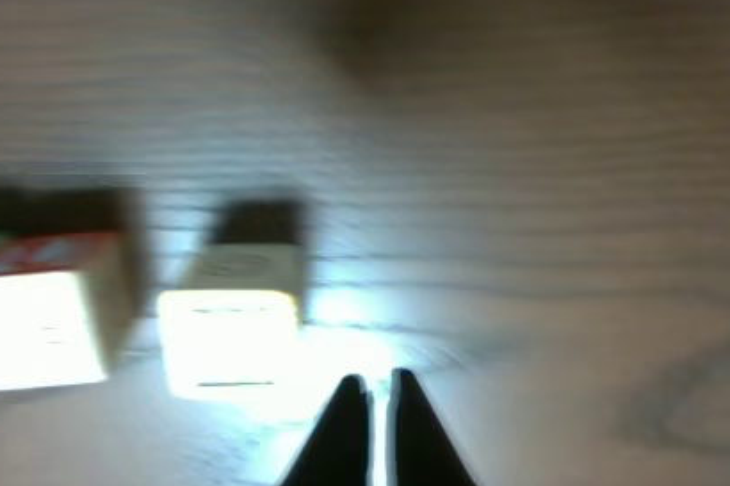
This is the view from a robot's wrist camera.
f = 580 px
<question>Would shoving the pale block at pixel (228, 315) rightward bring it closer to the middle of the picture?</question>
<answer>yes</answer>
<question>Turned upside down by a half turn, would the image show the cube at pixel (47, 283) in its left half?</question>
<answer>no</answer>
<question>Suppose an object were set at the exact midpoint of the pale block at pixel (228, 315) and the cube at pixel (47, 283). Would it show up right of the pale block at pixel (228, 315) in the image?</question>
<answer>no</answer>
